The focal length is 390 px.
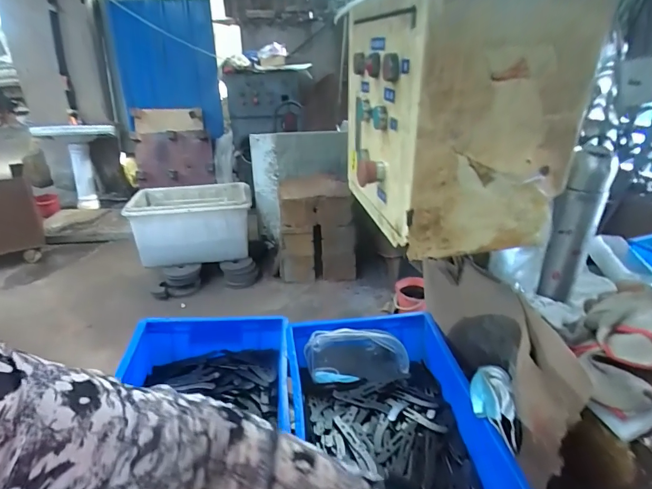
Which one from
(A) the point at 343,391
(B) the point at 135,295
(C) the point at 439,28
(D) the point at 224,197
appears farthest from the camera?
(D) the point at 224,197

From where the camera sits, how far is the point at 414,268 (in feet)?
7.802

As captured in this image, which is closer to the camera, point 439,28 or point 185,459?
point 185,459

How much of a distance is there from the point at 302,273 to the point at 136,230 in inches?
38.59

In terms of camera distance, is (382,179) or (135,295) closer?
(382,179)

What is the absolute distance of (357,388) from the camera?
75.4 centimetres

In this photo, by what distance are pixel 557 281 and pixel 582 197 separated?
0.438 feet

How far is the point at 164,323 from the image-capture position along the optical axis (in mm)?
789

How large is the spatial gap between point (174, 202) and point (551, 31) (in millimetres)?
2205

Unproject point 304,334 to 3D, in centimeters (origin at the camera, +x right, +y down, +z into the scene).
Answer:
(-4.6, 19.1, 81.9)

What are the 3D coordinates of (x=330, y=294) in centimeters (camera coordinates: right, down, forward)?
(2.9, 30.9, 236.0)

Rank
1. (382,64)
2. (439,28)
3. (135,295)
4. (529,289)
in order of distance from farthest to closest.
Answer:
(135,295), (529,289), (382,64), (439,28)

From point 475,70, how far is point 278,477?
411 mm

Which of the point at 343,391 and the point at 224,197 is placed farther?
the point at 224,197

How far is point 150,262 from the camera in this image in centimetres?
228.3

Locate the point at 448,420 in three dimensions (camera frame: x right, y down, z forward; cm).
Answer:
(21.2, 30.5, 66.7)

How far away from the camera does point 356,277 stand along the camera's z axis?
8.345ft

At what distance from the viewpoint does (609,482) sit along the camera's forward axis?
1.442 feet

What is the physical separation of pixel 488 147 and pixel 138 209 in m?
2.160

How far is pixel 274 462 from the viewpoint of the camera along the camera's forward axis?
26.5cm

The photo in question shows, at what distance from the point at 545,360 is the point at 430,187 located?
23.7cm

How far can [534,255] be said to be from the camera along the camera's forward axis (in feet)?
1.705

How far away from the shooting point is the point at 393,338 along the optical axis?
0.787m
